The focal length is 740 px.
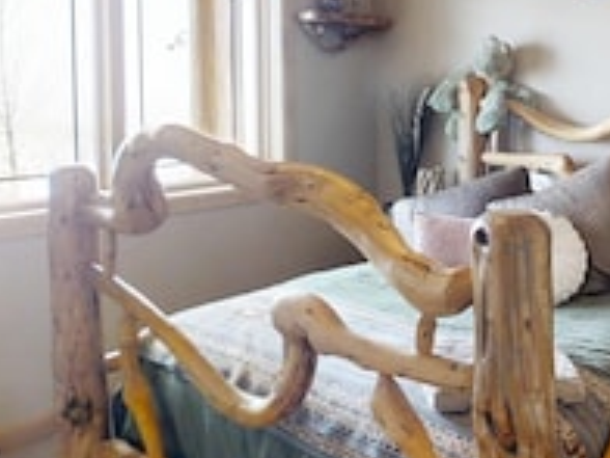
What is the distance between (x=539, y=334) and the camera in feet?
3.82

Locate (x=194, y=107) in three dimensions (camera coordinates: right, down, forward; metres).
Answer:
(-0.45, -0.57, 3.47)

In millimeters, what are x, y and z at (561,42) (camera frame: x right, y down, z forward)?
(1166, -840, 3086)

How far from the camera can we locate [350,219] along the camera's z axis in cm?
136

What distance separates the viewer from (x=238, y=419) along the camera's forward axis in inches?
70.1

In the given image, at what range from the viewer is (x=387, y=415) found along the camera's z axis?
1421 mm

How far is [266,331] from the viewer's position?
200cm

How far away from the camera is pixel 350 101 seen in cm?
387

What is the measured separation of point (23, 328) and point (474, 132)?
6.21 feet

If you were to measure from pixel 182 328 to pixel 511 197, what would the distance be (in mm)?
1220

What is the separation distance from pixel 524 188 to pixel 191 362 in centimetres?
145

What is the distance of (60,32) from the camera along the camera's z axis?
303 cm

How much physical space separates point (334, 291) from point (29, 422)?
1.28 meters

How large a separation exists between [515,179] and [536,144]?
22.9 inches

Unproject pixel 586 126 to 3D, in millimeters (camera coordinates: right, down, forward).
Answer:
(1260, -451, 3058)

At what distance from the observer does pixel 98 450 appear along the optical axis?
2.28 m

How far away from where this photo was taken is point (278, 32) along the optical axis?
352 centimetres
